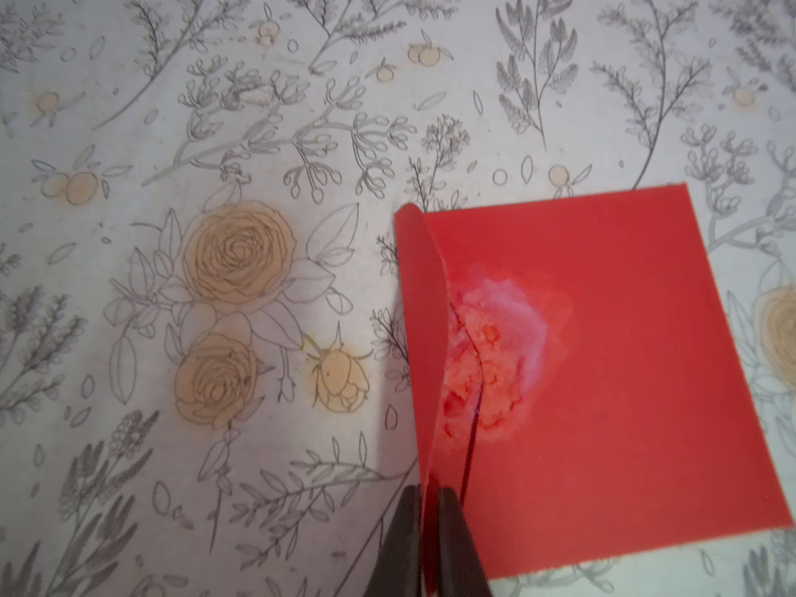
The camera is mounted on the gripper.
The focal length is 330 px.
> I'm about to grab the red envelope. How wide is it in cm?
~11.1 cm
> depth of the red envelope
(Unit: cm)
~10.8 cm
